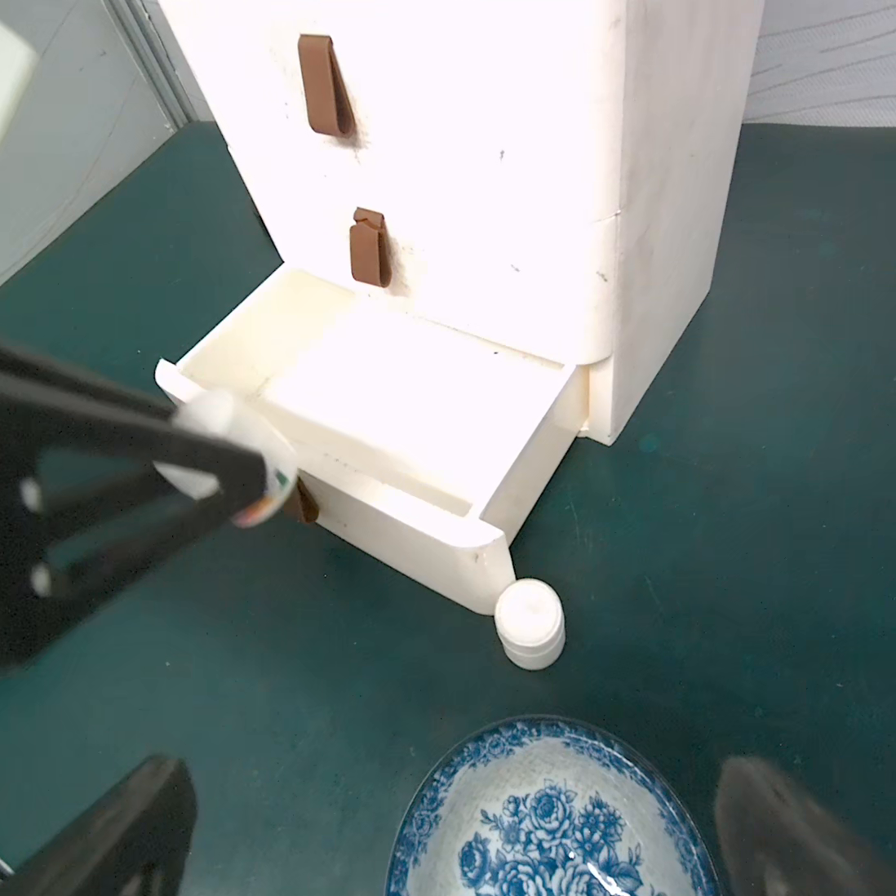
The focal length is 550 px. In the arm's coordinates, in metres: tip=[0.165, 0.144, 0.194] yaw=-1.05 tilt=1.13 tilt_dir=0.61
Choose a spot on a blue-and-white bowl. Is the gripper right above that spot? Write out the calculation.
Blue-and-white bowl: at (551, 865)
Going straight down, the gripper lands at: (514, 878)
Offset right in the image ≈ 0.016 m
Offset up in the image ≈ 0.004 m
Image right, in the arm's axes = (cos(yaw), sin(yaw)) = (cos(-1.05), sin(-1.05)) = (0.498, -0.867)
Image up, in the arm's axes = (-sin(yaw), cos(yaw)) = (0.867, 0.498)
Move = offset right × image right + offset up × image up = 0.016 × (0.498, -0.867) + 0.004 × (0.867, 0.498) = (0.011, -0.012) m
New position = tip + move = (0.165, 0.144) + (0.011, -0.012) = (0.176, 0.132) m
Distance to move = √(0.011² + (-0.012)²) = 0.016 m
Lined up (within 0.02 m)? 0.016 < 0.02, so yes
